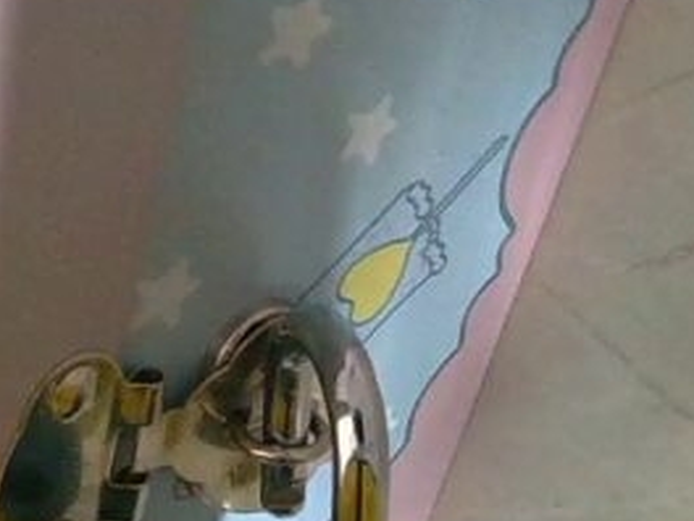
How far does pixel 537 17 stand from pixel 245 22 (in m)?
0.037

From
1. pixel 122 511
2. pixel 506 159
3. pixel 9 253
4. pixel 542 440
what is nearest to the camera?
pixel 9 253

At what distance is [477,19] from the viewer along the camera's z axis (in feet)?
0.304

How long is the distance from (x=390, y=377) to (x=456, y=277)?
13 millimetres

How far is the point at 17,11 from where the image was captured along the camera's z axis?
0.059 metres

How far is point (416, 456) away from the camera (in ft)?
0.435

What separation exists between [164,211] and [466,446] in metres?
0.074

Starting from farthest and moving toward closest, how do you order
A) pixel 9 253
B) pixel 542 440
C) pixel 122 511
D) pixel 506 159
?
pixel 542 440 → pixel 506 159 → pixel 122 511 → pixel 9 253

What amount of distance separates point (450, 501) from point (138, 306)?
7.5 centimetres

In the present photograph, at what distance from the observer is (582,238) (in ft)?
0.398

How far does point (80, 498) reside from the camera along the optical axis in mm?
84

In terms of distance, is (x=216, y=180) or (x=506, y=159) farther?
(x=506, y=159)

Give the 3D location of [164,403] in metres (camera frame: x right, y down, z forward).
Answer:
(-0.015, 0.012, 0.086)

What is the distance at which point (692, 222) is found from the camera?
112 mm

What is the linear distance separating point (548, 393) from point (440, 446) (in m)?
0.016

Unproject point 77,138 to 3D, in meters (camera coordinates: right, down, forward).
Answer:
(-0.018, -0.008, 0.067)

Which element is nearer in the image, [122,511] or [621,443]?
[122,511]

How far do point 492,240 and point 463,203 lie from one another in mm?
10

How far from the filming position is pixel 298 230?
89 millimetres

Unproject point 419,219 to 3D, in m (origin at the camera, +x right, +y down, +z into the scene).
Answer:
(0.007, -0.004, 0.102)

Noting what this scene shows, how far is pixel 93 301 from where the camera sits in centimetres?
7.5

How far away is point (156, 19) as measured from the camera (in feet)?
0.218
